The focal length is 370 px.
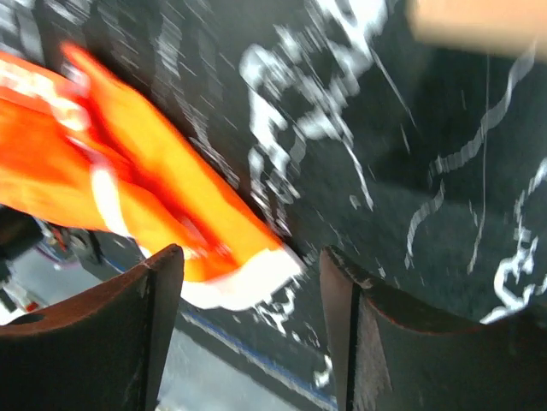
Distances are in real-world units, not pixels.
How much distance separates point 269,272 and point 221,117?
10.4 cm

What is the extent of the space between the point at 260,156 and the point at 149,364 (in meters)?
0.129

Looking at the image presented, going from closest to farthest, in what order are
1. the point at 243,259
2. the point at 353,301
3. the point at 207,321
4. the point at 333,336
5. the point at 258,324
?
the point at 353,301 < the point at 333,336 < the point at 243,259 < the point at 258,324 < the point at 207,321

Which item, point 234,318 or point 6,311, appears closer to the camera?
point 234,318

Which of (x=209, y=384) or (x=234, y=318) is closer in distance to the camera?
(x=234, y=318)

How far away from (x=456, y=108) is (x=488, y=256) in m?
0.072

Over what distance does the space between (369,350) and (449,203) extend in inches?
4.29

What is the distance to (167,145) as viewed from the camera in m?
0.233

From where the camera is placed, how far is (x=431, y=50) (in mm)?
134

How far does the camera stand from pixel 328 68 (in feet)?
0.517

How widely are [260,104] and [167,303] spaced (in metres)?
0.109

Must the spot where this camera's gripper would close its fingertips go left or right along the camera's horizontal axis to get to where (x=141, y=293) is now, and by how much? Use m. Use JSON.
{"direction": "left", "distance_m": 0.025}

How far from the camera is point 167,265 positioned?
0.402 ft

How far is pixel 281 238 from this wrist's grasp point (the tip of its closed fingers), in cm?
9.0

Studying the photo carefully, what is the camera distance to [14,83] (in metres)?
0.251

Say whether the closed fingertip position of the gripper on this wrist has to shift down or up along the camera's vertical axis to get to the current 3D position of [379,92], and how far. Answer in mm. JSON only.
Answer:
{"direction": "up", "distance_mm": 65}

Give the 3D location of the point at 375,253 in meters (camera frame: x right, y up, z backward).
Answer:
(0.056, -0.026, -0.202)

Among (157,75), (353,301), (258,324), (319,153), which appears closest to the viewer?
(353,301)

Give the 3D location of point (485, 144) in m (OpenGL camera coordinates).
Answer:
(0.081, 0.023, -0.142)

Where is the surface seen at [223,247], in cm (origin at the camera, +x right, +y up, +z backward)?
(-3.5, -2.9, -25.9)

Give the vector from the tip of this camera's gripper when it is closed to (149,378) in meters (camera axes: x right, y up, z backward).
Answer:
(-0.025, -0.029, 0.047)

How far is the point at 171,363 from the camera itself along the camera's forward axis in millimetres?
518

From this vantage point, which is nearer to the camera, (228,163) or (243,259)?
(228,163)

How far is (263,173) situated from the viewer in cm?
21.3

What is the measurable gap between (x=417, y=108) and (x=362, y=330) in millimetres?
101

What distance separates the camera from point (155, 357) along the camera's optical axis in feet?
0.358

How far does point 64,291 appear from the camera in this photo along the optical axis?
2.018ft
